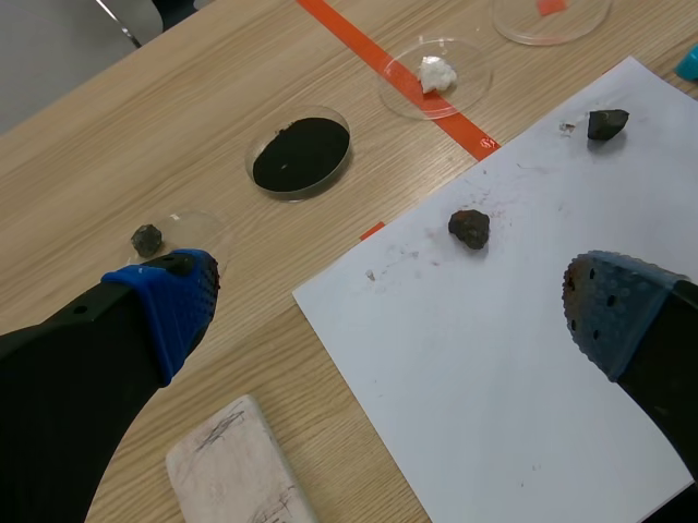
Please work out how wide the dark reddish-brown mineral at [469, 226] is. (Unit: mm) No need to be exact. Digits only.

26

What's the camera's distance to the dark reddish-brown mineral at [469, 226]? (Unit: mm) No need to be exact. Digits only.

268

